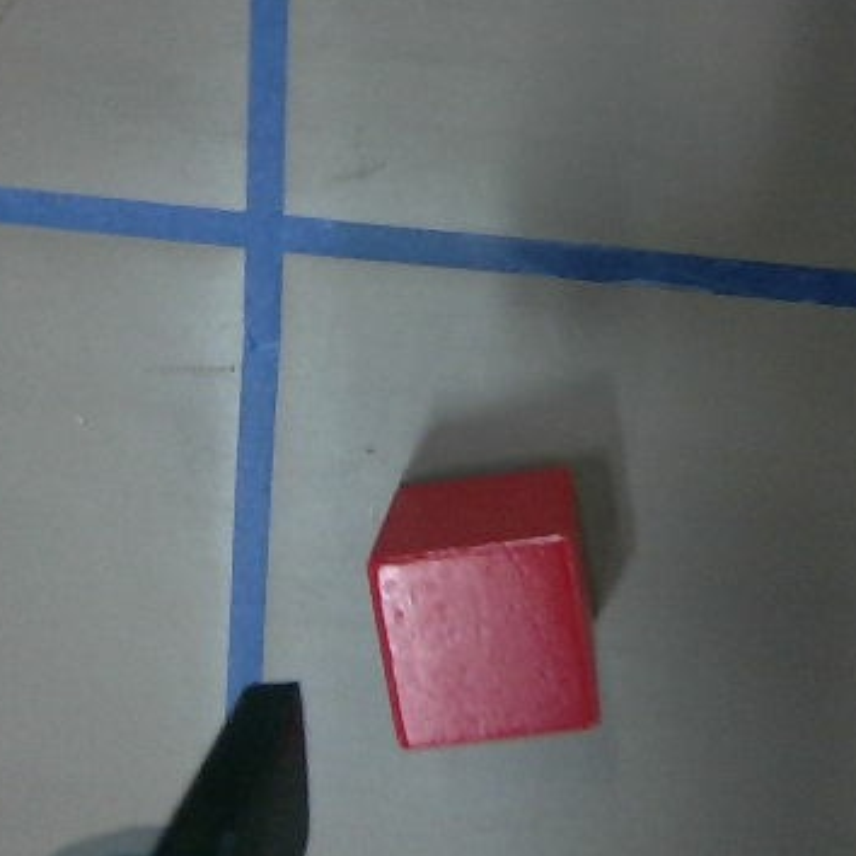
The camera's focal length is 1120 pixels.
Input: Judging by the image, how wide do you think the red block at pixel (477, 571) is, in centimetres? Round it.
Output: roughly 5cm
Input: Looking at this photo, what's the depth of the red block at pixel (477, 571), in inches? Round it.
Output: Its depth is about 10in.
